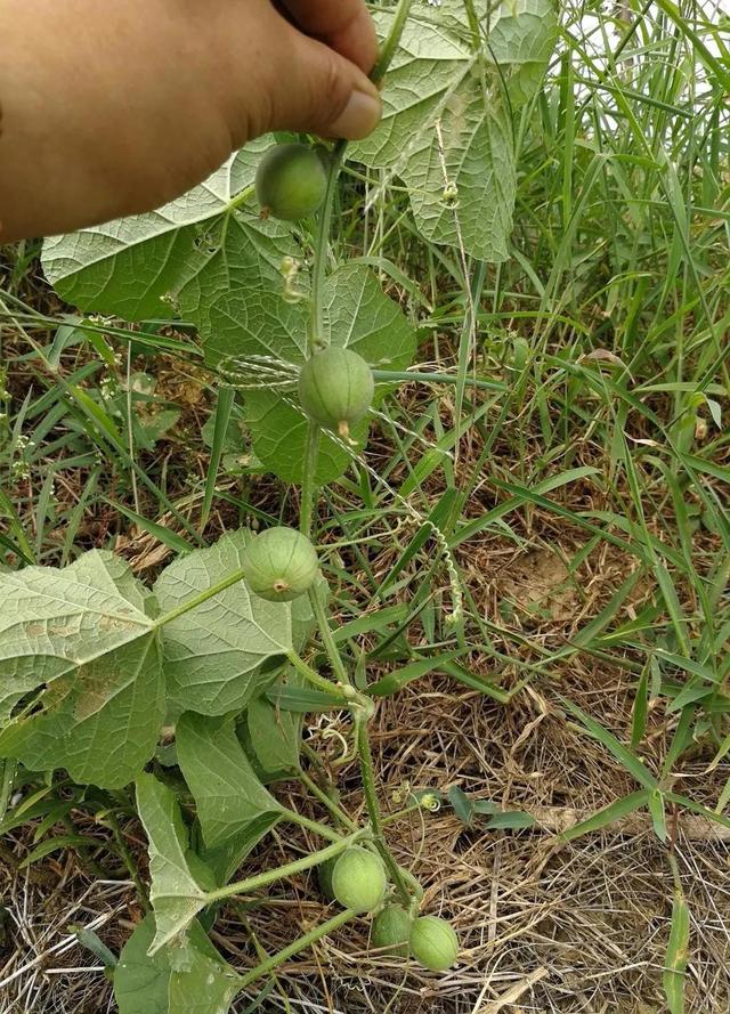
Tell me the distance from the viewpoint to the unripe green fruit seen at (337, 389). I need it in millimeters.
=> 403 mm.
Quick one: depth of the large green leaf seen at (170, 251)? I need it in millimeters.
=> 504 mm.
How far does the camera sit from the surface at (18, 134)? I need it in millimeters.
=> 371 mm.
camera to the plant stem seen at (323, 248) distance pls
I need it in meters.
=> 0.426 m.
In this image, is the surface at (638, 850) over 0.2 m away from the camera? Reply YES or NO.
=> YES.
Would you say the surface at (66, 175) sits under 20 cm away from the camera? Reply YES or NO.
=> NO.
